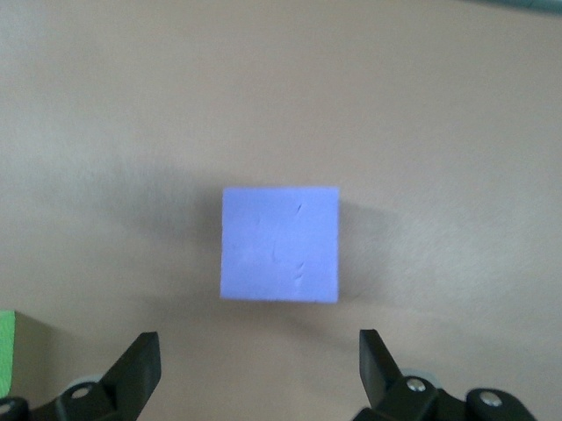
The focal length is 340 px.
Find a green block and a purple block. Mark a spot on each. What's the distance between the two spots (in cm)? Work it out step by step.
Green block: at (6, 316), depth ≈ 25.2 cm
Purple block: at (279, 231), depth ≈ 18.1 cm
Difference in the image plane ≈ 21.5 cm
Depth difference = 25.2 − 18.1 = 7.1 cm
Total distance = √(difference in the image plane² + depth difference²) = √(21.5² + 7.1²) = 22.6 cm
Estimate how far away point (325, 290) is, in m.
0.18
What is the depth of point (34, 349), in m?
0.25
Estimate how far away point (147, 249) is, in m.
0.25
